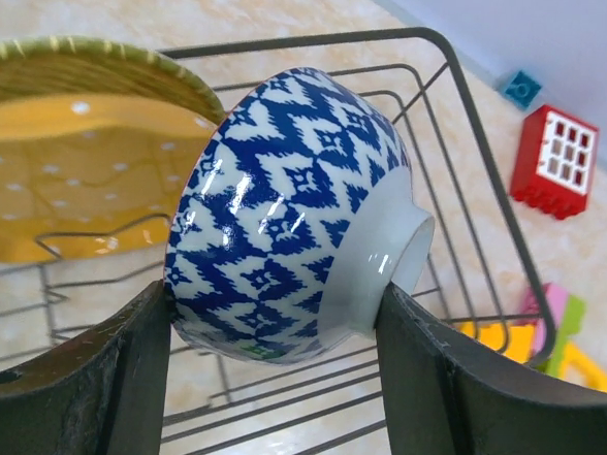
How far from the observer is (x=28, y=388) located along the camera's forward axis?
6.5cm

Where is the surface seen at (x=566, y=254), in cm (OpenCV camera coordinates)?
(26.3, 2.7, 45.1)

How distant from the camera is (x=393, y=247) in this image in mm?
137

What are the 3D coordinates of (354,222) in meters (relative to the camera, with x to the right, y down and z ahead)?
(0.015, -0.001, 0.129)

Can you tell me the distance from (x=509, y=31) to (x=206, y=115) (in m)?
0.354

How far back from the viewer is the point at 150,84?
23.2 cm

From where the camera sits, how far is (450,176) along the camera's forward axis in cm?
44.2

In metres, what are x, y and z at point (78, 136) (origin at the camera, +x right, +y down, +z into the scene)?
(-0.101, -0.041, 0.198)

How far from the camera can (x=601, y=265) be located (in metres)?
0.457

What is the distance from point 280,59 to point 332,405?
0.320m

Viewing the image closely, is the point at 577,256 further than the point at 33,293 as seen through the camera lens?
Yes

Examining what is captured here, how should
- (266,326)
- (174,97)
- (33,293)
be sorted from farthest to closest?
1. (33,293)
2. (174,97)
3. (266,326)

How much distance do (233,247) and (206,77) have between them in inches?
13.01

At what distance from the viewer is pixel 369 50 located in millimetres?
462

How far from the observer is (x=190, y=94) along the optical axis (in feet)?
0.814

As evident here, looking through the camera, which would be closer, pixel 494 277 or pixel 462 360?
pixel 462 360

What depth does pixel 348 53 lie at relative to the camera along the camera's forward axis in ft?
1.493

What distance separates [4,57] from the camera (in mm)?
193

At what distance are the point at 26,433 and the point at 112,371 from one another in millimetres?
28

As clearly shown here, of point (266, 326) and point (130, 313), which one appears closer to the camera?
point (130, 313)

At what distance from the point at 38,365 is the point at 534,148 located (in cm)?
47.0

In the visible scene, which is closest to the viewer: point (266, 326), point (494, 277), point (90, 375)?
point (90, 375)

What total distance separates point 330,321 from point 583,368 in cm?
37.5
